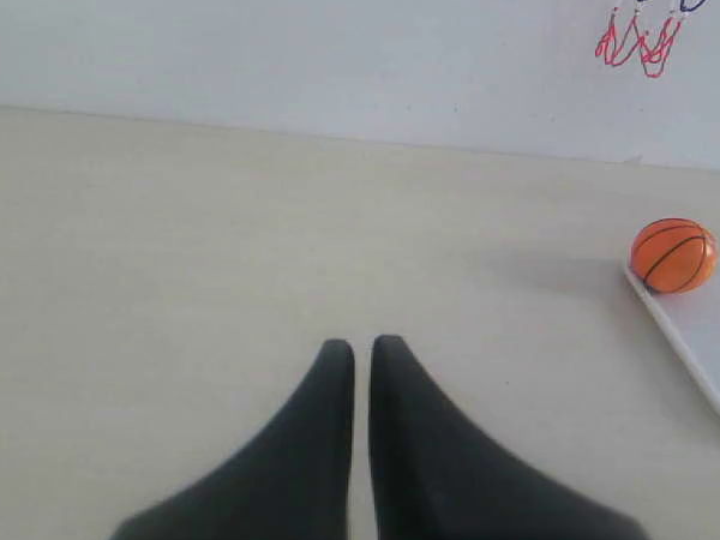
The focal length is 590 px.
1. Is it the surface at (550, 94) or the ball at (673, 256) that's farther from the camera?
the surface at (550, 94)
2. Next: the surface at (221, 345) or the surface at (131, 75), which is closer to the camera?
the surface at (221, 345)
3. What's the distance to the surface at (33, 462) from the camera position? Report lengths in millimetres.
303 mm
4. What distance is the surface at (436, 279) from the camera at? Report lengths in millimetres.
468 mm
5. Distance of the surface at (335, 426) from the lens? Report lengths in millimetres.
82 mm
